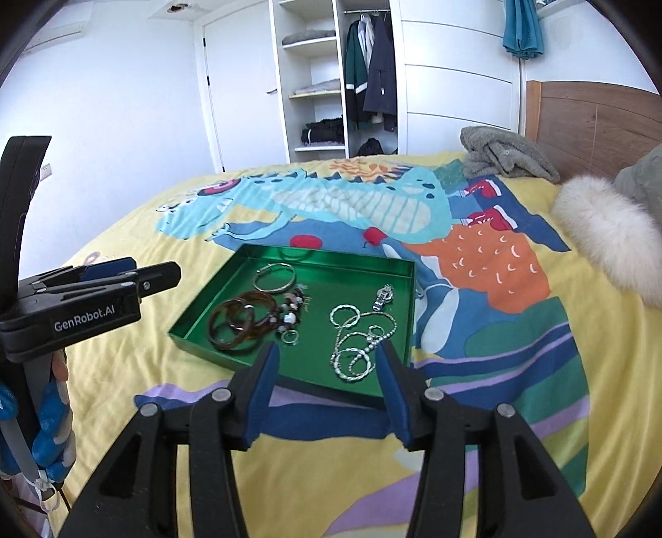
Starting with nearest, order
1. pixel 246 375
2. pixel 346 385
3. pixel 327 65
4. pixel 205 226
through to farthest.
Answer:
pixel 246 375 < pixel 346 385 < pixel 205 226 < pixel 327 65

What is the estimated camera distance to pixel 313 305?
354 mm

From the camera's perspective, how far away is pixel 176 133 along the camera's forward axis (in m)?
1.736

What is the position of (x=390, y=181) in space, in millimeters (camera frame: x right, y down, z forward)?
(197, -306, 740)

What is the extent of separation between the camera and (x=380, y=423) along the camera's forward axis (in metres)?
0.219

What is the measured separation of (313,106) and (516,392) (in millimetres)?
2079

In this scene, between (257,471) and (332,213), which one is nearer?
(257,471)

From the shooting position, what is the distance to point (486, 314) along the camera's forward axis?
0.280 m

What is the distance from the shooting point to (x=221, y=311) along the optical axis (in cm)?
33.9

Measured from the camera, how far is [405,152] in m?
1.301

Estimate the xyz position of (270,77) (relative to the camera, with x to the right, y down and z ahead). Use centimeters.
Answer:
(-48.6, -171.1, 161.6)

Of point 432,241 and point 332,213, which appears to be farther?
point 332,213

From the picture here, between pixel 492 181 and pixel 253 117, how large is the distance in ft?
6.973

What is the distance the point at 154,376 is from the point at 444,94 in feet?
5.294

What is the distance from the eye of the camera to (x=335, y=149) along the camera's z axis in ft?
4.890

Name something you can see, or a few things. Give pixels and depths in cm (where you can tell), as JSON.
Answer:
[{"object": "tray", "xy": [315, 265], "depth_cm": 42.1}, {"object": "bangles", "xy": [232, 327]}, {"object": "chains", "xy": [352, 331]}]

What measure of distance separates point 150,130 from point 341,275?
2.209m

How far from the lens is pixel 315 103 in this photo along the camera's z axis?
1.655 metres
